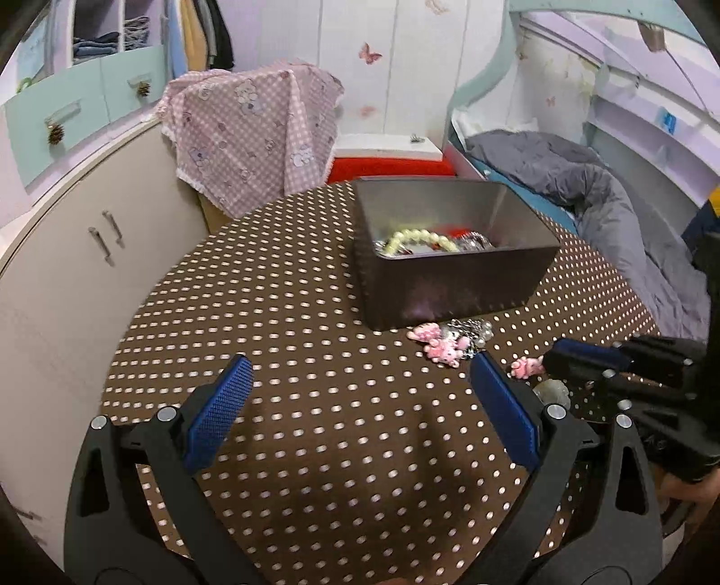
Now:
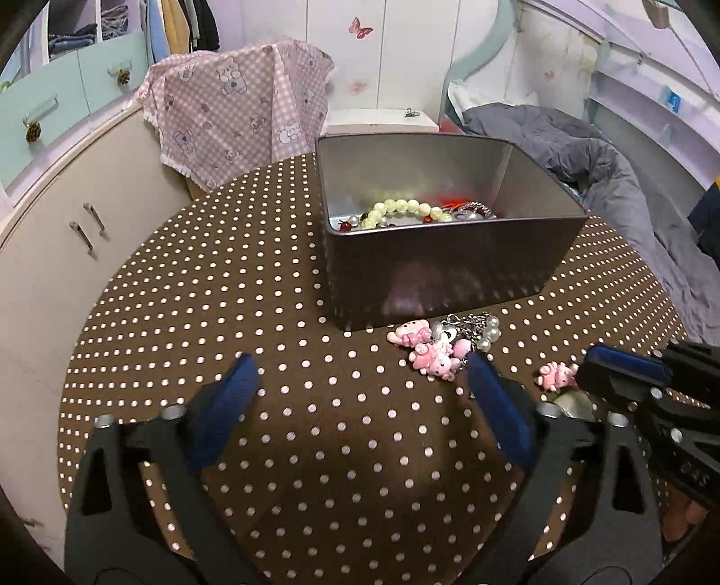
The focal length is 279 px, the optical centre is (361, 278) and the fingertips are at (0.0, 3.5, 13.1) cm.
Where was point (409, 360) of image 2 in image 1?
[424, 351]
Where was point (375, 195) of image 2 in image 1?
[393, 225]
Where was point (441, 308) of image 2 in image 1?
[447, 315]
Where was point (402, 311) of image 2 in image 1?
[418, 316]
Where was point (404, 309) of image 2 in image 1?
[420, 315]
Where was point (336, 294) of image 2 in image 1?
[373, 303]
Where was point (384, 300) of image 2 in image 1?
[405, 308]
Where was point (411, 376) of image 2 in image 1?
[426, 364]
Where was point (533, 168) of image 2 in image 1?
[522, 207]
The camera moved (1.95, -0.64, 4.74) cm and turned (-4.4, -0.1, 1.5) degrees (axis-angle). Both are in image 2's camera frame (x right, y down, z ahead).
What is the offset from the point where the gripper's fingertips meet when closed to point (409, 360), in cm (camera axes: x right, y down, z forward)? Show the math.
In image 1: (424, 351)
Lens distortion: small
Corrected for the turn = (424, 351) rotated by (4.4, 0.1, -1.5) degrees = (425, 327)
Disparity in y = 327 − 360 = -33 px
Pixels from centre = 327 − 278 = 49 px
Depth = (focal length × move down − pixels from centre × move ahead) ÷ disparity = (279 × (-0.64) − 49 × 4.74) ÷ (-33) = (-178.56 − 232.26) ÷ (-33) = -410.82 ÷ (-33) = 12.4 cm
Right of the camera ≈ 2.2 cm
Down from the camera ≈ 3.9 cm
Offset = (right, down, depth) − fingertips = (2.2, 3.9, 12.4) − (0.0, 3.5, 13.1) = (2.2, 0.4, -0.7) cm
Between the fingers? maybe
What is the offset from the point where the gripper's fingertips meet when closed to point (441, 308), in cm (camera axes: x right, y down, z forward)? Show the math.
In image 1: (447, 315)
Lens distortion: too large to triangulate
Depth by eye ≈ 14.6 cm
Right of the camera = (x − centre x) × depth ÷ focal length = (441 − 361) × 14.6 ÷ 279 = 4.2 cm
Down from the camera = (y − centre y) × depth ÷ focal length = (308 − 278) × 14.6 ÷ 279 = 1.6 cm
Offset = (right, down, depth) − fingertips = (4.2, 1.6, 14.6) − (0.0, 3.5, 13.1) = (4.2, -1.9, 1.5) cm
Between the fingers? no
